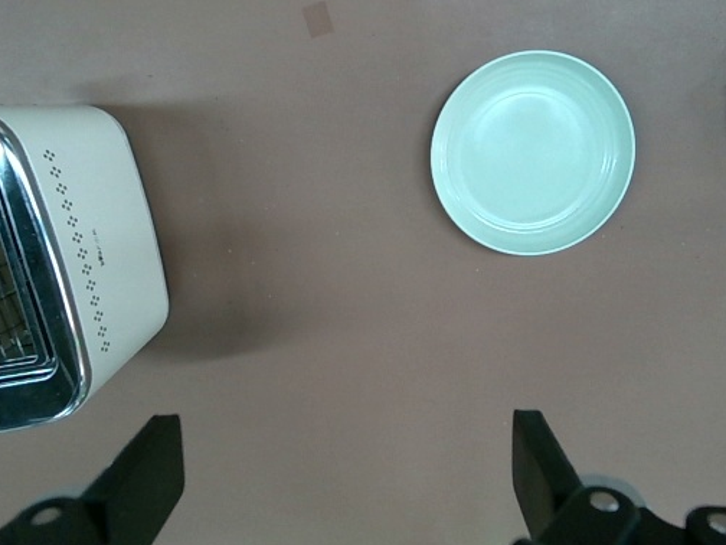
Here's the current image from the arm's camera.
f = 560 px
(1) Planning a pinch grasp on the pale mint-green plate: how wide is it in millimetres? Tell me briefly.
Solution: About 201 millimeters.
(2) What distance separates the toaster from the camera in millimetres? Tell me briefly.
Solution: Depth: 411 millimeters.
